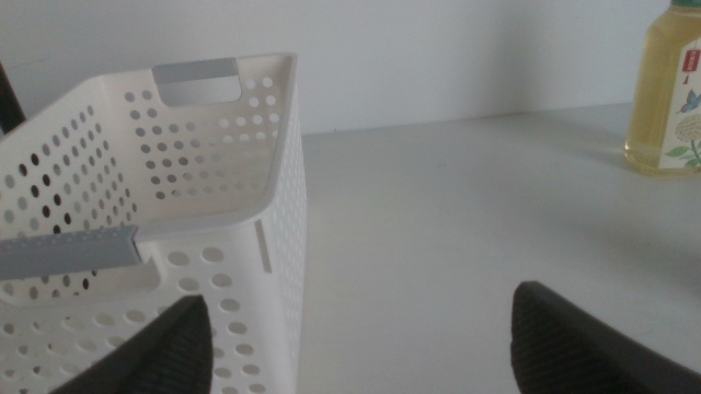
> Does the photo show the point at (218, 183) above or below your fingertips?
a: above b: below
a
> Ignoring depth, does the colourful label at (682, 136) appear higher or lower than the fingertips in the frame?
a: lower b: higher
b
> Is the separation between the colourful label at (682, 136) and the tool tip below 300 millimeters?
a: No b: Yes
a
